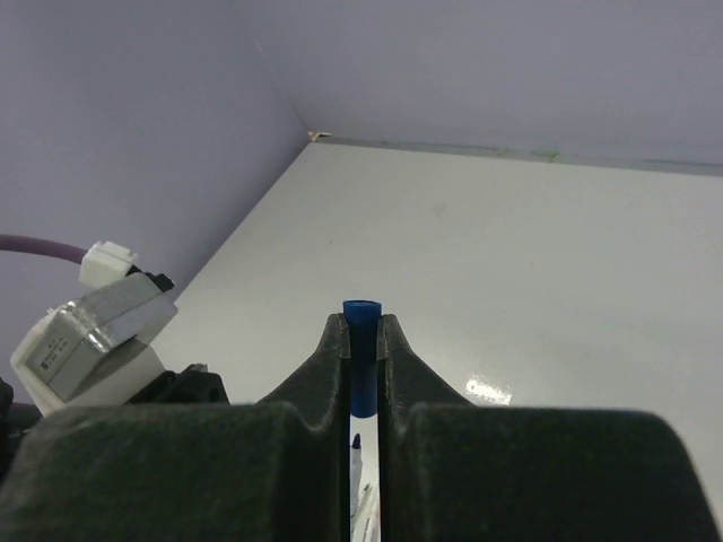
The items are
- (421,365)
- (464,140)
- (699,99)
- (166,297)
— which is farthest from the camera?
(464,140)

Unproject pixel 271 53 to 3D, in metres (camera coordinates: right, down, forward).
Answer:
(-0.179, -0.412, 0.812)

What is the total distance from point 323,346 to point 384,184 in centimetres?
64.5

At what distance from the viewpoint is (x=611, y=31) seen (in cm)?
47.4

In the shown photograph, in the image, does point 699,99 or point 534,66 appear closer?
point 699,99

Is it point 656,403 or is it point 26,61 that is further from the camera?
point 26,61

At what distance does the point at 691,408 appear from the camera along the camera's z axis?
1.225ft

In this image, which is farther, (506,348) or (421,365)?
(506,348)

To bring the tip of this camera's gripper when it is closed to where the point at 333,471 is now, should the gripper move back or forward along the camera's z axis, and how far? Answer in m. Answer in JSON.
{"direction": "back", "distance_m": 0.095}

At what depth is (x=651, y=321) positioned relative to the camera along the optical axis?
0.43 meters

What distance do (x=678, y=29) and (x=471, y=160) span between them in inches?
11.62

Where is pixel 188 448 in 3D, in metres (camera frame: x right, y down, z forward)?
(-0.013, 0.013, 0.033)

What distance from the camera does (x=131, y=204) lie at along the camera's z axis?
0.71 meters

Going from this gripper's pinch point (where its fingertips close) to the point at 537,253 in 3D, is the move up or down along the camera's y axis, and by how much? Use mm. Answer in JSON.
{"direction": "up", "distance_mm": 44}

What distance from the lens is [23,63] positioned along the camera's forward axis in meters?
0.57

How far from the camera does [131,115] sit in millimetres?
682

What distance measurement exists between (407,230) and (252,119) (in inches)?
16.31

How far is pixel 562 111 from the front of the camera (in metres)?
0.58

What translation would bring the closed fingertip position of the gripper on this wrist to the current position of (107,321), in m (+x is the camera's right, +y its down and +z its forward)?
(-0.093, 0.000, 0.010)

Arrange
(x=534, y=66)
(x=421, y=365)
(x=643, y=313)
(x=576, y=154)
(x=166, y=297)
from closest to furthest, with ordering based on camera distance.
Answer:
(x=421, y=365) < (x=166, y=297) < (x=643, y=313) < (x=534, y=66) < (x=576, y=154)

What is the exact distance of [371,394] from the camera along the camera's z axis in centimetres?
13.5

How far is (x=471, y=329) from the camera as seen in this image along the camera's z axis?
1.658 ft

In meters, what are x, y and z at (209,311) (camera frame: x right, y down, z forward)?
(-0.258, 0.055, 0.716)

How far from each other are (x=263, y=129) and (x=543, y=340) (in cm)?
66.4

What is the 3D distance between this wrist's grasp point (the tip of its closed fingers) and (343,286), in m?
0.48

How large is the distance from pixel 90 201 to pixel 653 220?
76.6cm
